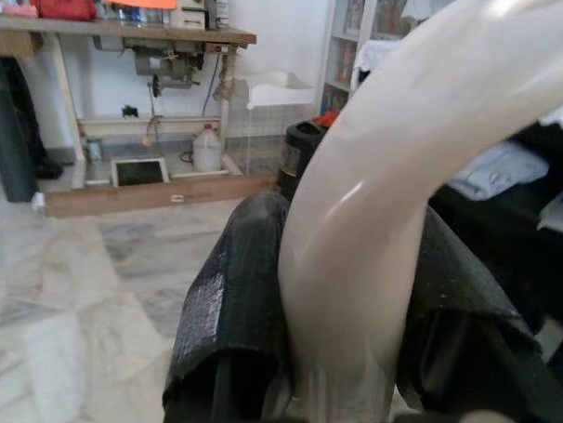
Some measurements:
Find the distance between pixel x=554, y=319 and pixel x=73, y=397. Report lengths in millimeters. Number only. 1163
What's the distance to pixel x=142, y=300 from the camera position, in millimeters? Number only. 1122
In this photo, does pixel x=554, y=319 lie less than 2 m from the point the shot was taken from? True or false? True.
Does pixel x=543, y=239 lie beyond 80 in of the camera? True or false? False.
